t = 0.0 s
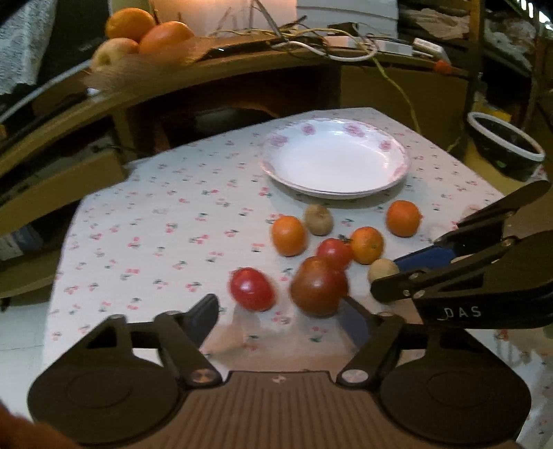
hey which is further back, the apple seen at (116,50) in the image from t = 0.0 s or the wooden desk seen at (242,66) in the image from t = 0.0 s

The wooden desk

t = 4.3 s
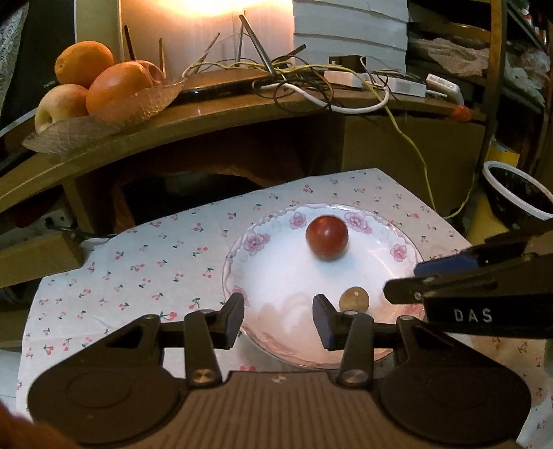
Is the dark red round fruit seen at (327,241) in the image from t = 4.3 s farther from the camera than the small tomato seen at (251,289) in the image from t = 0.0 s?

Yes

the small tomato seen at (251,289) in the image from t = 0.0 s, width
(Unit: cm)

2.9 cm

